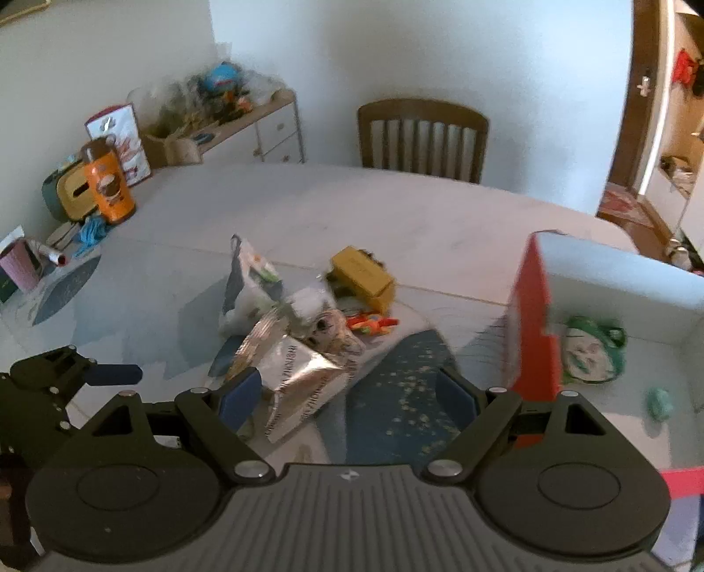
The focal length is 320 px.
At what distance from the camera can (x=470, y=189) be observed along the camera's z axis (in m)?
0.514

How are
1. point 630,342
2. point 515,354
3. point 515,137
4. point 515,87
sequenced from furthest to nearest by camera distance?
point 515,137 > point 515,87 > point 630,342 > point 515,354

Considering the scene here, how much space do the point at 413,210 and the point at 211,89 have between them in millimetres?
988

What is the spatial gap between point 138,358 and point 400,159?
103.7 cm

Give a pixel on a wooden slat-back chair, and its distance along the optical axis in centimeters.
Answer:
[423, 139], 101.8 centimeters

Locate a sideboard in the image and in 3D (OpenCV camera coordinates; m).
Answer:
(268, 128), at (-0.272, -0.562, 0.987)

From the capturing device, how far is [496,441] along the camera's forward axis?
0.213ft

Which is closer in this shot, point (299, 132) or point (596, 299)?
point (596, 299)

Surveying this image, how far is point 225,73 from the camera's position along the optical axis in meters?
0.962

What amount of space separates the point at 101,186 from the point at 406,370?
625mm

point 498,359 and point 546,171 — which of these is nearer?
point 498,359

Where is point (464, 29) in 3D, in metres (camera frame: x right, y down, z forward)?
(0.367, -0.845, 0.746)

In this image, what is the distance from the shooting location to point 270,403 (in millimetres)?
236

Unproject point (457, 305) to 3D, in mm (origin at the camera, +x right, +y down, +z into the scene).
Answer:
(115, 10, 340)

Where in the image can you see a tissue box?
[72,189]

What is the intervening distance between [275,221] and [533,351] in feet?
1.303

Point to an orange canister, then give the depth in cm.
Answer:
(109, 181), 48.5 cm

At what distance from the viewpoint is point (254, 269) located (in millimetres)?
334

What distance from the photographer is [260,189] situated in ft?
1.850

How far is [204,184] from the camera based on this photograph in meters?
0.614

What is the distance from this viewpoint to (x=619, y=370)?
225mm
